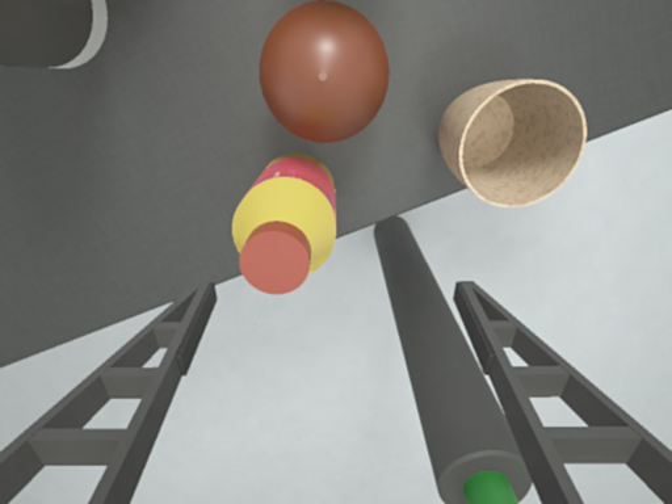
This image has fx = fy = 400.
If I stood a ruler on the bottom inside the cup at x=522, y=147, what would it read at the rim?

approximately 2.6 in

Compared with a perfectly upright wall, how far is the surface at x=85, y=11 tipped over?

approximately 0°

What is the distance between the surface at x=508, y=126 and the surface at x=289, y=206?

approximately 6.3 in

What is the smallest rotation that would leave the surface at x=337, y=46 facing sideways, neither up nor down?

approximately 66°

